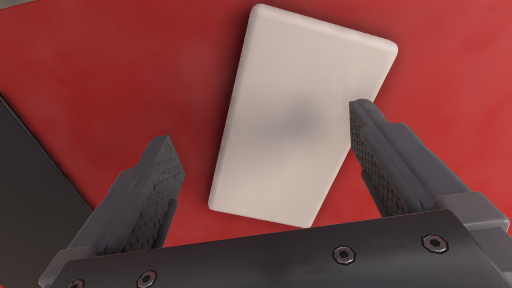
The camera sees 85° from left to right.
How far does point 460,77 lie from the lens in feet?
0.543

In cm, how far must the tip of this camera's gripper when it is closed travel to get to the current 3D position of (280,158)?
3.1

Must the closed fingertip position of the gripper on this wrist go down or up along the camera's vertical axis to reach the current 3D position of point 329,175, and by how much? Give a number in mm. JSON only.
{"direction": "down", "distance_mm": 23}

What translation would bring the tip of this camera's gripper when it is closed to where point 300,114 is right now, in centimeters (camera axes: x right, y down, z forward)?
(2.3, -1.5, 1.0)

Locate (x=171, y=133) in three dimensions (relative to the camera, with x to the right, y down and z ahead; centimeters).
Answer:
(-5.6, -0.7, 18.7)

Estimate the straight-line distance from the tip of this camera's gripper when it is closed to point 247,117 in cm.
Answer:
1.9

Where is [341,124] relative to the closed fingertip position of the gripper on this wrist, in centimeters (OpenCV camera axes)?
(4.8, -1.0, 1.3)

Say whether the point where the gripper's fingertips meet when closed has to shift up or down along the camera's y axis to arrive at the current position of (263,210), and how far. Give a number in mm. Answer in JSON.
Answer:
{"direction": "down", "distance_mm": 49}

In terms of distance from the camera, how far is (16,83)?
170 millimetres

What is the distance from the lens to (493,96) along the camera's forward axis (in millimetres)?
171

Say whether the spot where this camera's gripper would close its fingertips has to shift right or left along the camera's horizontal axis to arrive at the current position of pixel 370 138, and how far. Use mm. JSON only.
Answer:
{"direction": "right", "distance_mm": 42}

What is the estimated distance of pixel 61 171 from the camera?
0.201 m

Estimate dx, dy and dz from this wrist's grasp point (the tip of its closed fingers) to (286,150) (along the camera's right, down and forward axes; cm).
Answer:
(1.6, 0.6, 2.3)

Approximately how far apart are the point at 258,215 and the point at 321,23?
0.133 meters

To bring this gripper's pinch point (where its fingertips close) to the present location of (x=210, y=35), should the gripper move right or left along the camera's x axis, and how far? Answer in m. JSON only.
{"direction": "left", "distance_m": 0.028}

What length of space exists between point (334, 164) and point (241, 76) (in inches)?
3.21

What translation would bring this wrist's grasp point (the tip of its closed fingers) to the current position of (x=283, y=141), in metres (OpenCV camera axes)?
(0.014, 0.000, 0.019)

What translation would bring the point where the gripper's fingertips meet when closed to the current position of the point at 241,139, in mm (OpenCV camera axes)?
(-11, -1, 19)

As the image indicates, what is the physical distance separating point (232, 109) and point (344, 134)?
0.069 meters

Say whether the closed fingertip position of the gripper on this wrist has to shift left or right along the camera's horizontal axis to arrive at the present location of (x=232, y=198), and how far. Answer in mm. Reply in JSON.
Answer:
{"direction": "left", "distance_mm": 19}
